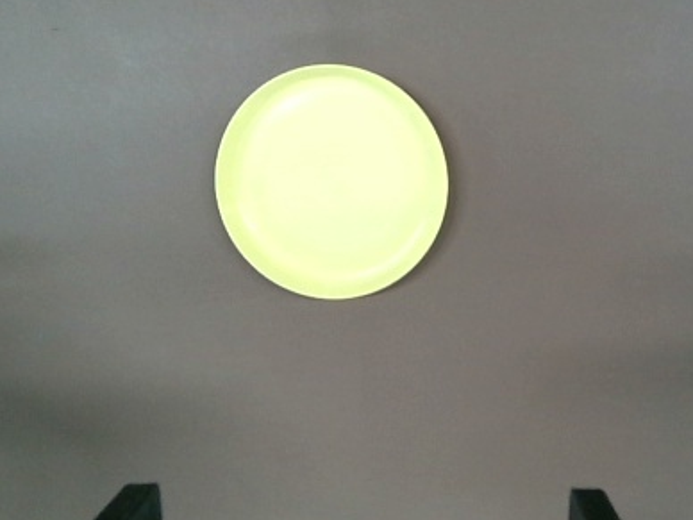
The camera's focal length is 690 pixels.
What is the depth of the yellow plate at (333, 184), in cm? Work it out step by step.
Physical size ≈ 18.7 cm
Opposite edges: (248, 98), (414, 265)
Apparent size = √((414 - 248)² + (265 - 98)²) = 235 px
Distance from the camera = focal length × physical size / apparent size = 690 × 18.7 / 235 = 54.9 cm
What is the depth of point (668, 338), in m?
0.57
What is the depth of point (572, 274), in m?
0.57
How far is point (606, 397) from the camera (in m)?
0.59
